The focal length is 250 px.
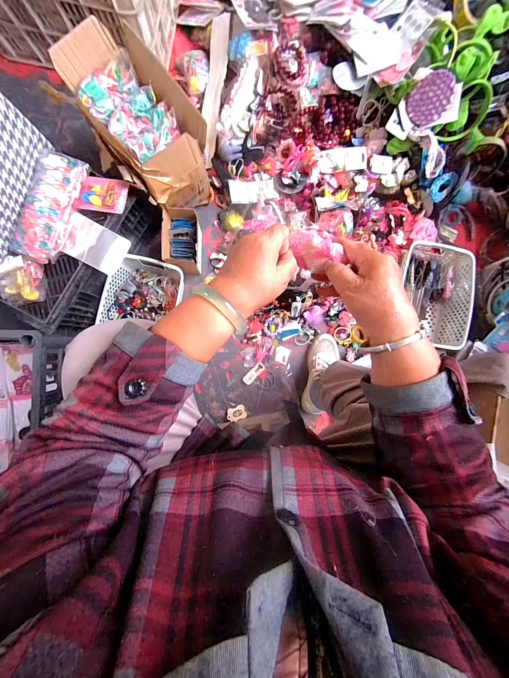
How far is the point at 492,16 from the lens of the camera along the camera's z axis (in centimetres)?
58.6

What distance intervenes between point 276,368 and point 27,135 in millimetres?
772

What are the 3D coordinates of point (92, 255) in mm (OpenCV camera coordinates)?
(-378, -194, 592)

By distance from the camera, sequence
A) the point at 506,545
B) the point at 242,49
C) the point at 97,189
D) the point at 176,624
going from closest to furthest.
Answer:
the point at 176,624
the point at 506,545
the point at 97,189
the point at 242,49

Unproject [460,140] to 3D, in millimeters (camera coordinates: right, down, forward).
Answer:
(587, -565, 721)

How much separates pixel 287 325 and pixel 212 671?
69.5cm

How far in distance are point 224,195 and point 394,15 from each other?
632 millimetres

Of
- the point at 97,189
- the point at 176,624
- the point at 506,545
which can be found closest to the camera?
the point at 176,624

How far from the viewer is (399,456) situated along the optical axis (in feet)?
0.91

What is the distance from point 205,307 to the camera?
260 mm

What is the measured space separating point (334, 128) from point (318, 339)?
0.62m

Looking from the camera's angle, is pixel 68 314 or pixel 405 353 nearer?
pixel 405 353

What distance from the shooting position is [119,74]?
1.854 ft

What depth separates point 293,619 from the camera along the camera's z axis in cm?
16.4

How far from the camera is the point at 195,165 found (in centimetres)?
59.7

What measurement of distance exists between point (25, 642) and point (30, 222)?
0.67 m

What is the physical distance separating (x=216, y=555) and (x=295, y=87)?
3.242 ft

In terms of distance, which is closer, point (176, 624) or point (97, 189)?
point (176, 624)

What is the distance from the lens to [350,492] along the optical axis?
228mm

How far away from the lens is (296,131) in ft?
2.36

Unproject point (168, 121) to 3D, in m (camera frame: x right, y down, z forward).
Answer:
(-0.193, -0.489, 0.569)

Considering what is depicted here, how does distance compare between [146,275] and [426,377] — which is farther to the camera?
[146,275]

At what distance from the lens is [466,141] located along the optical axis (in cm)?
71.4
